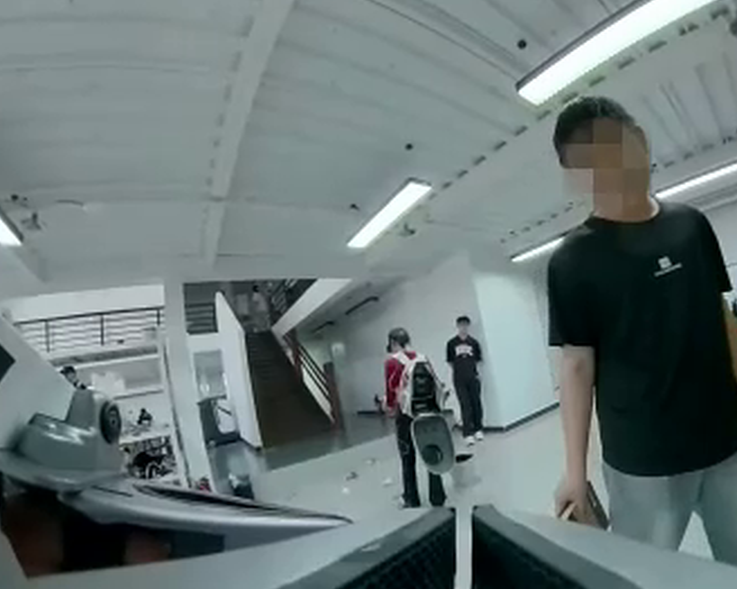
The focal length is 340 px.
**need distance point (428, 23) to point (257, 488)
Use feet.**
14.7

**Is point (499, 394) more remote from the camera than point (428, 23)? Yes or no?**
yes

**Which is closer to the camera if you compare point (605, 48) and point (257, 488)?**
point (605, 48)

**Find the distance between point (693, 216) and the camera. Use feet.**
1.9

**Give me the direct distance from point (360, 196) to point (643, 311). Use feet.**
9.9

